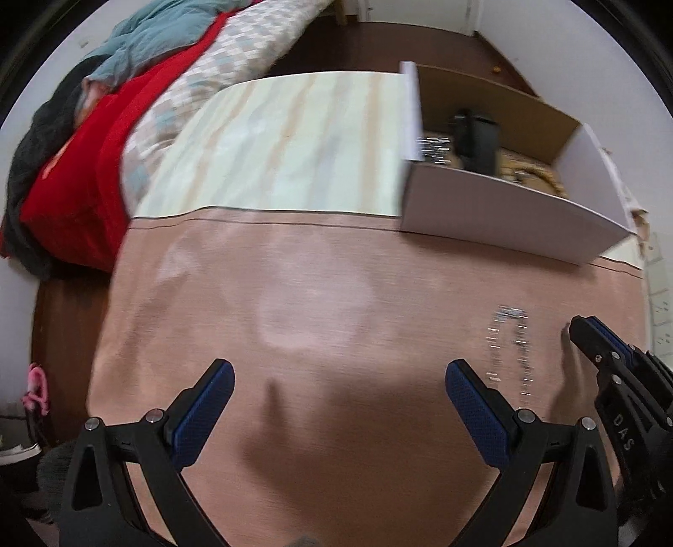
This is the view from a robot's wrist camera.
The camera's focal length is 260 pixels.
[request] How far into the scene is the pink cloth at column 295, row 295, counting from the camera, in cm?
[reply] around 16.3 centimeters
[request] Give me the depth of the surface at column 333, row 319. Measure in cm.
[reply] around 15.6 centimeters
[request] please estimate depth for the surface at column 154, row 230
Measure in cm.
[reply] around 18.8 centimeters
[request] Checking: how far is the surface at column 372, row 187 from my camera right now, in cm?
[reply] around 18.1 centimeters
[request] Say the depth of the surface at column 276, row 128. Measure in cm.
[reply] around 21.0 centimeters
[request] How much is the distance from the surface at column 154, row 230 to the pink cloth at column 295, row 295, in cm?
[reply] around 15.4 centimeters
